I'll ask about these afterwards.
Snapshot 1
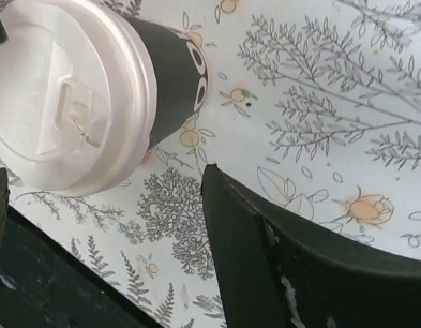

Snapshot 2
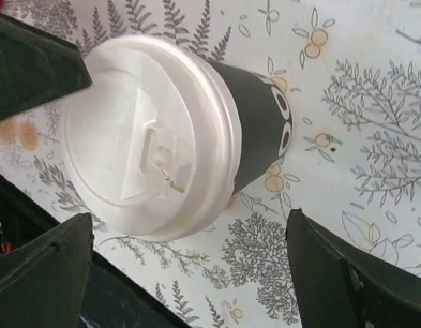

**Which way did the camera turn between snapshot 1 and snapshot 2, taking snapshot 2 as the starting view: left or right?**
right

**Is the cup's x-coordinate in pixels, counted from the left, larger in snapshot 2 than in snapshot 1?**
yes

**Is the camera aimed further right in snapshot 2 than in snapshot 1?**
no

